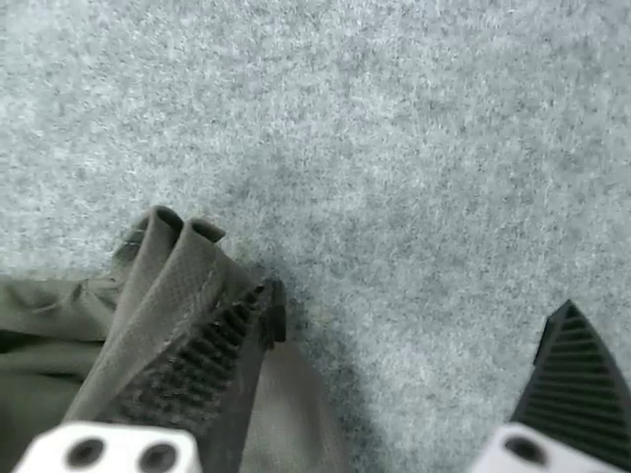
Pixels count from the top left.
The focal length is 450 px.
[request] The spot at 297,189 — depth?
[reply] 15.4 cm
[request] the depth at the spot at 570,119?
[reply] 15.4 cm
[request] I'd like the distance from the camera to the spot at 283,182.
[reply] 15.4 cm
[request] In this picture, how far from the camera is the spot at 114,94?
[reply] 15.4 cm
